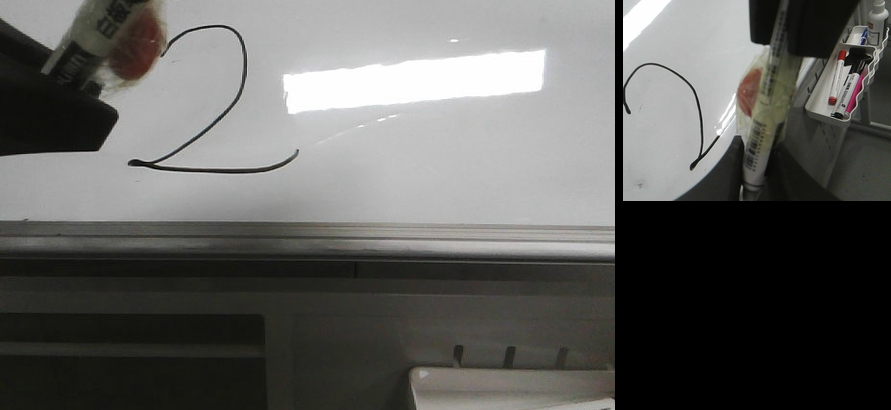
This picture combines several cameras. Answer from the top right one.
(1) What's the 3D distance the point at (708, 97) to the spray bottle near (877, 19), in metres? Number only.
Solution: 0.442
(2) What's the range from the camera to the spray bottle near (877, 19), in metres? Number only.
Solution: 0.469
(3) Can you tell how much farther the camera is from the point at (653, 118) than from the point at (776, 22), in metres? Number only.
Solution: 0.132
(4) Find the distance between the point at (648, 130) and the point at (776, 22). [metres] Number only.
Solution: 0.178
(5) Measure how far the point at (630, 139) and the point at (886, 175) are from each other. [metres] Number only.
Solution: 1.017
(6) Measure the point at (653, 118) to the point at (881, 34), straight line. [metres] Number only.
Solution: 0.515
